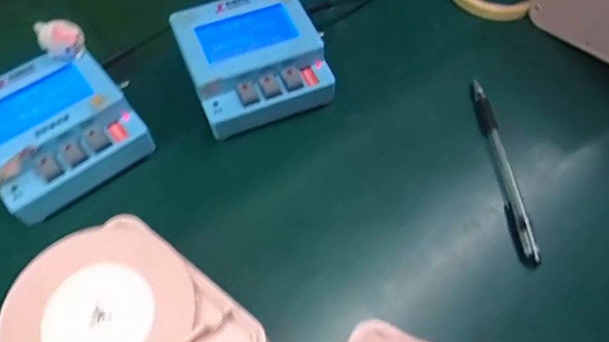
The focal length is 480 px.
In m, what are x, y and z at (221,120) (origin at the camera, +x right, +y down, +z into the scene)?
(-0.061, -0.037, 0.356)

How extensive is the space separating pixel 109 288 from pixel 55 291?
29 millimetres

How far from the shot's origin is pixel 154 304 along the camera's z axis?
26.7 centimetres

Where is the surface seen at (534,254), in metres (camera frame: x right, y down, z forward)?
(0.160, 0.059, 0.327)

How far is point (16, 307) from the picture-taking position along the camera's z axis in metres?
0.26

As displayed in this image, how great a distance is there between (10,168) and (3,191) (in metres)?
0.02

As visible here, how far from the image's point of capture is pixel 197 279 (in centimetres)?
27.7

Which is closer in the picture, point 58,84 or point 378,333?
point 378,333

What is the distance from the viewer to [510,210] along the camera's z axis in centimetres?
34.7

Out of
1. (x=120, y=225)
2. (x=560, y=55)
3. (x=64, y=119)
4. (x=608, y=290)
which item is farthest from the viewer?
(x=560, y=55)

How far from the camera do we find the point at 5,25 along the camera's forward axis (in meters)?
0.46

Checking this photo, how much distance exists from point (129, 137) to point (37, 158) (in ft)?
0.20

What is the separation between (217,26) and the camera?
1.246 ft

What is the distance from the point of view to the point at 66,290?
272 millimetres

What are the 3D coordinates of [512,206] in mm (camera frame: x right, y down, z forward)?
(152, 26, 346)

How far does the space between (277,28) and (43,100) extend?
0.18 metres

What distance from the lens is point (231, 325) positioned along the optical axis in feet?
0.87

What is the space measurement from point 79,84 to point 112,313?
0.17 meters

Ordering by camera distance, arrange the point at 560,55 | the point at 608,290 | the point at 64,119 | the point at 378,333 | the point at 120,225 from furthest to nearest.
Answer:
the point at 560,55 > the point at 608,290 > the point at 64,119 > the point at 120,225 > the point at 378,333

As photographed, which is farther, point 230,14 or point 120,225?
point 230,14

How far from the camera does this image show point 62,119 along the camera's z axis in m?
0.33

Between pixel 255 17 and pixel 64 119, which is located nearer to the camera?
pixel 64 119

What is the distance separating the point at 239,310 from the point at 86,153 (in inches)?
6.24
